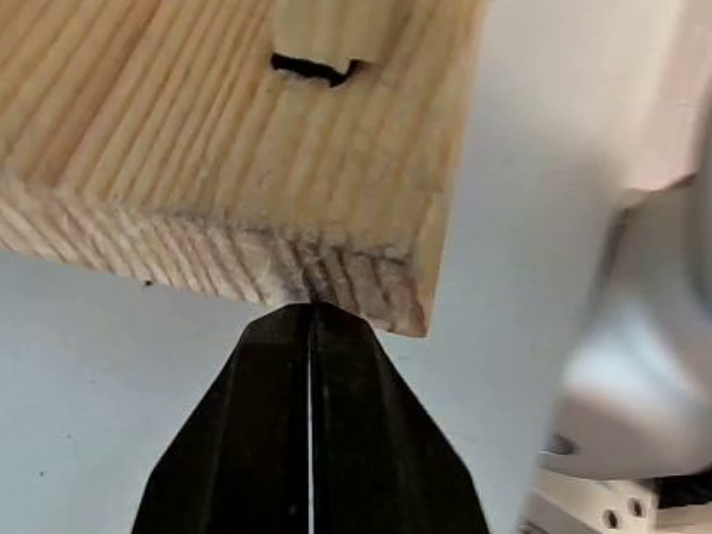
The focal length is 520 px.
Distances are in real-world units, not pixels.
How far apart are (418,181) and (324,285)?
0.077ft

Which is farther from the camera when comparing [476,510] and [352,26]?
[352,26]

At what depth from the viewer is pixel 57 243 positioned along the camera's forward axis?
3.95 inches

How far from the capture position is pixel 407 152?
92 mm

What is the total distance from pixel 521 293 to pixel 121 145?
0.425 ft

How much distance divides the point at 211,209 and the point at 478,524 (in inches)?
2.28

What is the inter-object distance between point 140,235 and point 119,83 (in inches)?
1.14

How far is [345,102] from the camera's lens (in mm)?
94

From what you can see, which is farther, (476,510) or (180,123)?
(180,123)

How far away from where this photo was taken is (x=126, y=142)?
0.087 m

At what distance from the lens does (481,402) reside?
0.149 meters

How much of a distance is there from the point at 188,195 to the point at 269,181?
1.3cm

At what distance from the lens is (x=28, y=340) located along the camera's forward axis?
0.117 metres

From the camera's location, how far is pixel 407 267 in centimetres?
8.5

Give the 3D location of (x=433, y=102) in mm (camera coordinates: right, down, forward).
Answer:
(14, -30, 99)

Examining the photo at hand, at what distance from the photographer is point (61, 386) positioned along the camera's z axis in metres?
0.116

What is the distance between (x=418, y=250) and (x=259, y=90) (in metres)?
0.041

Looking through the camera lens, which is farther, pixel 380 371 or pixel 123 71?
pixel 123 71

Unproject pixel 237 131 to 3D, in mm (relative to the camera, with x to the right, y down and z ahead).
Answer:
(-21, -23, 89)

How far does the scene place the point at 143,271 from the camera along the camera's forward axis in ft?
0.334

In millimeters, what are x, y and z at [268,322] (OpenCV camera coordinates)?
(-14, 9, 79)
